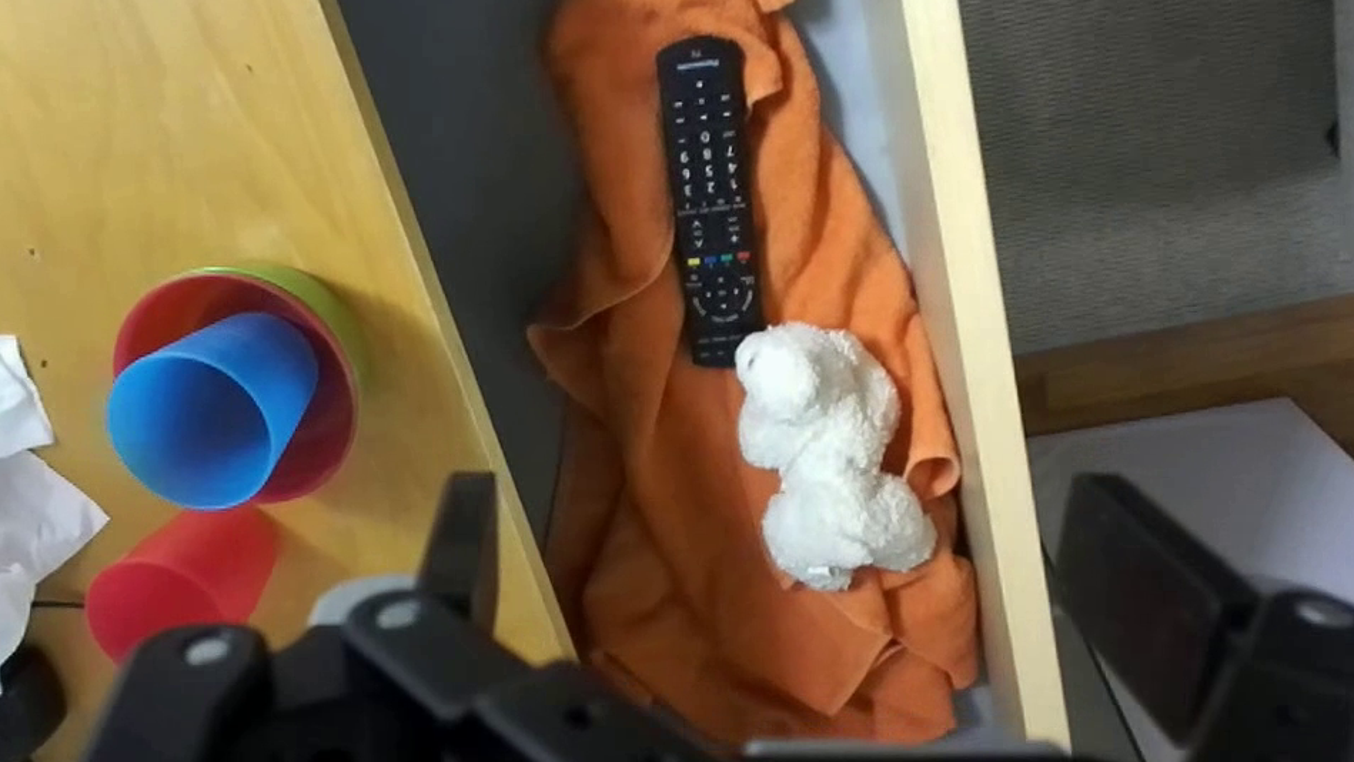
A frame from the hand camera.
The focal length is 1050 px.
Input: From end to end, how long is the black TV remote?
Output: Around 211mm
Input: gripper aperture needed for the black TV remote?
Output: Around 50mm
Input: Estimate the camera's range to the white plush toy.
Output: Around 647mm
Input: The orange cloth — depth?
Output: Around 733mm
